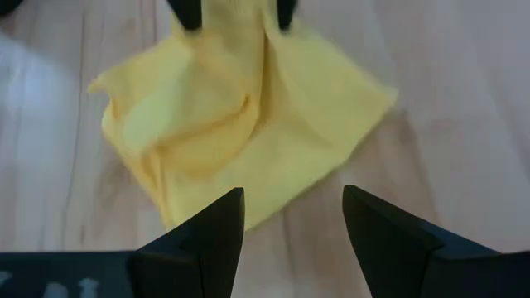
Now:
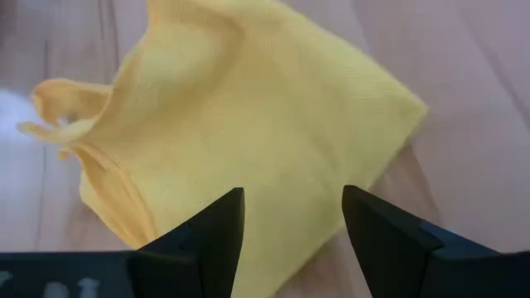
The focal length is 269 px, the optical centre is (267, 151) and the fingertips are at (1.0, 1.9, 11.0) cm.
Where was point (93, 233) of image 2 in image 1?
[124, 195]
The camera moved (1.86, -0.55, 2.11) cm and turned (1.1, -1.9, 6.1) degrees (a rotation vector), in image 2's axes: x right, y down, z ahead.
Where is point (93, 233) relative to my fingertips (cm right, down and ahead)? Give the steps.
Same point in image 1: (124, 195)
Lens distortion: small
Corrected for the turn = (124, 195) rotated by (-1.1, 1.9, -6.1) degrees = (140, 214)
Shift in x = 140 − 93 = 47 px
Pixels from centre = 140 − 267 = -127 px
Depth = (focal length × move right − pixels from centre × move ahead) / shift = (269 × 1.86 − (-127) × 2.11) / 47 = (500.34 − (-267.97)) / 47 = 768.31 / 47 = 16.3 cm
Right of the camera ≈ -10.7 cm
Down from the camera ≈ 5.0 cm
From the fingertips = (right, down, depth) − fingertips = (-10.7, 5.0, 16.3) − (1.0, 1.9, 11.0) = (-11.7, 3.1, 5.3) cm
Between the fingers? no
